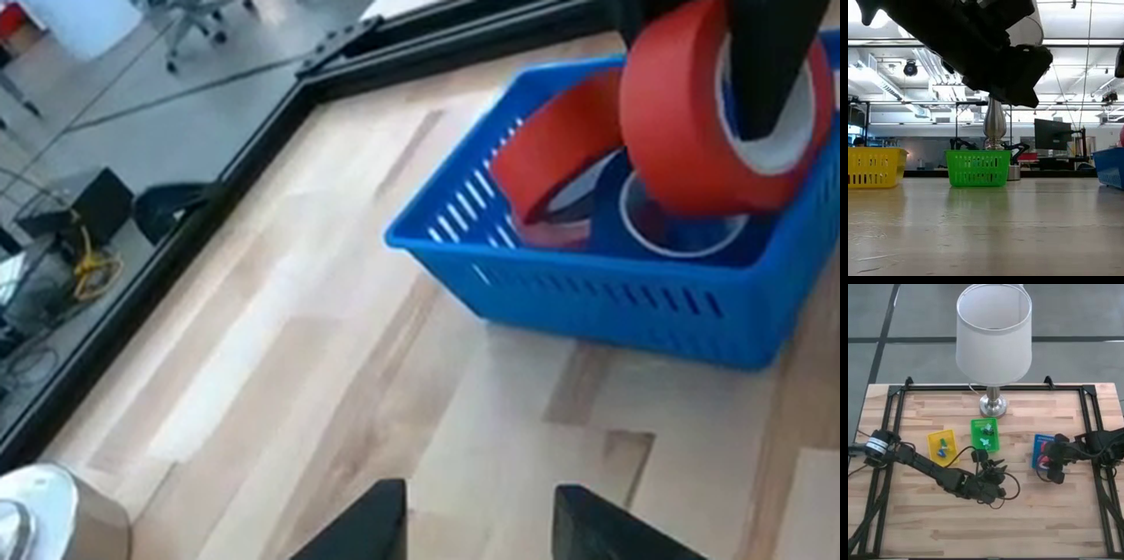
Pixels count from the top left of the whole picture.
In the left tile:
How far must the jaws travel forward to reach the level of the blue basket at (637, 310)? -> 14.2 centimeters
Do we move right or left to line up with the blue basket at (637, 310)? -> right
